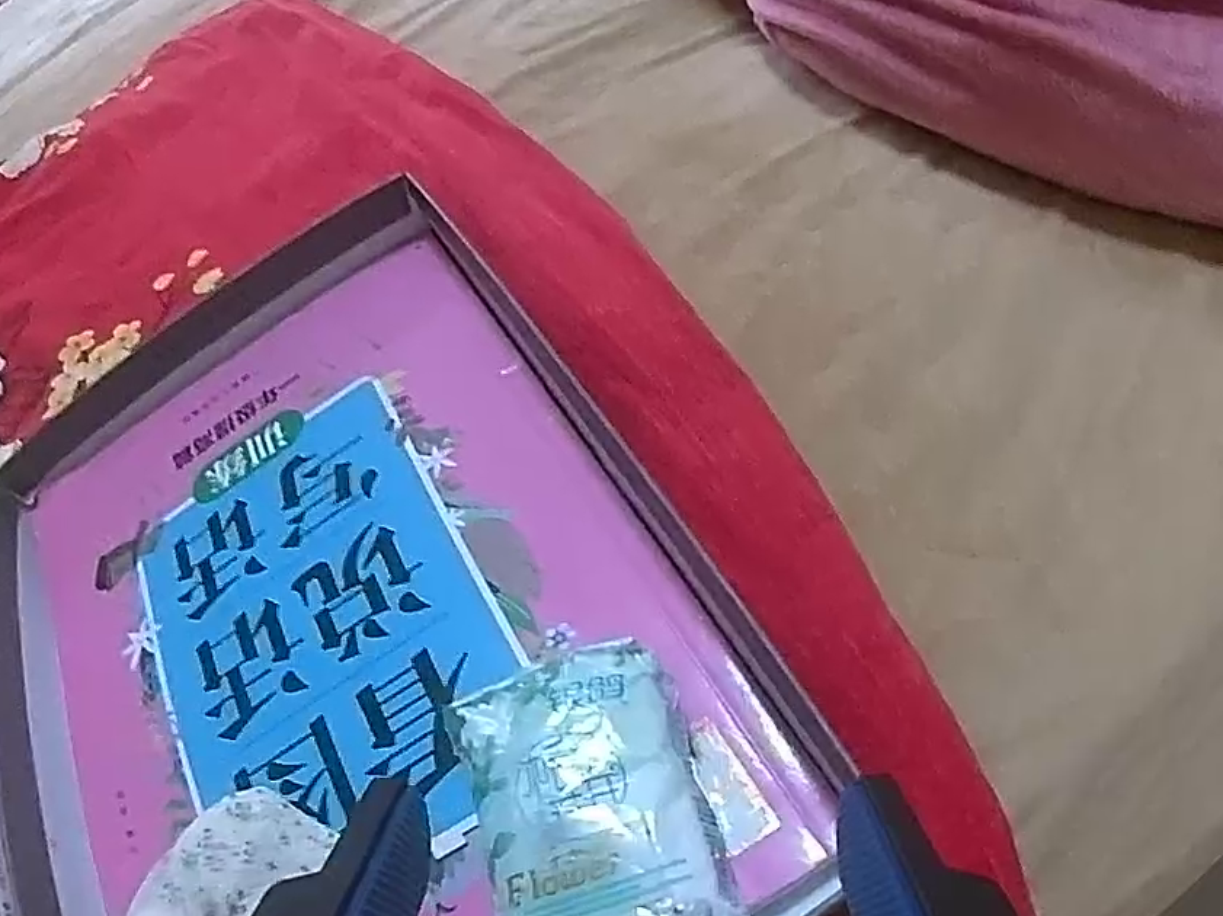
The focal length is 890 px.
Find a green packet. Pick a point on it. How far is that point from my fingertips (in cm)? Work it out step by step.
Where the fingertips would meet: at (647, 808), depth ≈ 12.9 cm
Green packet: at (612, 889), depth ≈ 17.8 cm
Ahead = object depth - fingertip depth = 17.8 - 12.9 = 4.9 cm
Right of the fingertips ≈ -0.7 cm
Down from the fingertips ≈ 3.1 cm
Straight-line distance = √(ahead² + right² + down²) = √(4.9² + (-0.7)² + 3.1²) = 5.8 cm
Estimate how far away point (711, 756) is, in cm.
21.7
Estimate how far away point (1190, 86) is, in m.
0.227
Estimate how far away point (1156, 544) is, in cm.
22.4
